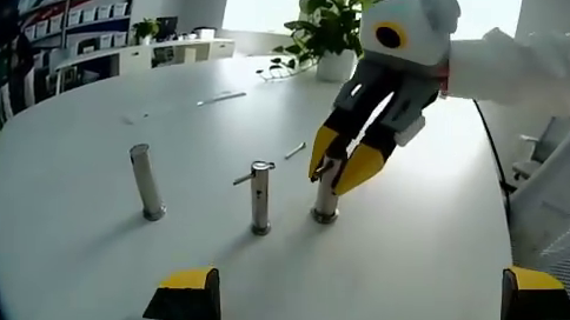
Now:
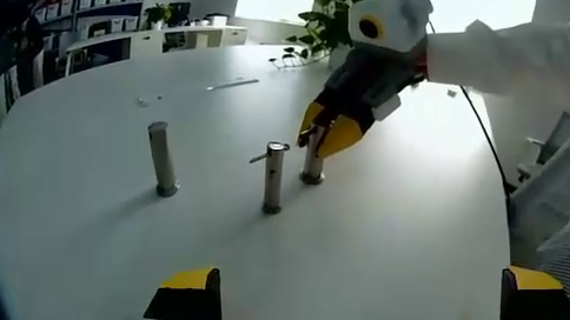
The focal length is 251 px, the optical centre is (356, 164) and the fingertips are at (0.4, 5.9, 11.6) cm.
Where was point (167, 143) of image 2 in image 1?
[149, 166]
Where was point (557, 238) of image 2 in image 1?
[560, 240]
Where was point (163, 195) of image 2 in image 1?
[149, 219]
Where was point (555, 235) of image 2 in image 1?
[558, 237]
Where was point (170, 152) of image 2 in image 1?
[153, 175]
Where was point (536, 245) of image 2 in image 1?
[536, 245]
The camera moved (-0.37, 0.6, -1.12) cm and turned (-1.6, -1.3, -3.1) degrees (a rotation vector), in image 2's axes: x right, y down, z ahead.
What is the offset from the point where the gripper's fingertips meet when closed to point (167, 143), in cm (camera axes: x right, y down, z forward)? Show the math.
Same point in image 1: (149, 166)
Lens distortion: too large to triangulate
Depth ≈ 16.4 cm
Right of the camera ≈ -15.8 cm
Down from the camera ≈ -1.7 cm
Offset = (right, down, depth) - fingertips = (-15.8, -1.7, 16.4) - (0.4, 5.9, 11.6) = (-16.2, -7.6, 4.8) cm
Would closing now pinch that exact spot? no
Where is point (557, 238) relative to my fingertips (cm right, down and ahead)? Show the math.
Same point in image 1: (560, 240)
Lens distortion: too large to triangulate
Depth ≈ 22.0 cm
Right of the camera ≈ 24.3 cm
Down from the camera ≈ 9.0 cm
Offset = (right, down, depth) - fingertips = (24.3, 9.0, 22.0) - (0.4, 5.9, 11.6) = (23.9, 3.1, 10.4) cm
Would closing now pinch that exact spot? no
